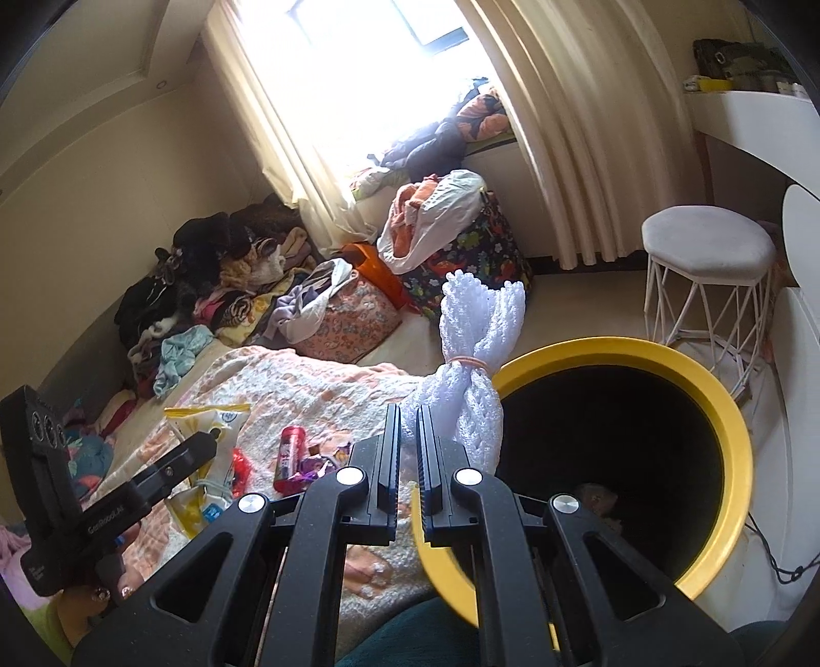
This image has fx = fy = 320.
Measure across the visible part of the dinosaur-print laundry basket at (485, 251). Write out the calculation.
Actual size ≈ 49.2 cm
Opposite edges: (407, 290), (513, 237)
Size in pixels = √((513 − 407)² + (290 − 237)²) = 119 px
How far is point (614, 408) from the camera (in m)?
0.27
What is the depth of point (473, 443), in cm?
13.4
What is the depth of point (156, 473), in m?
0.12
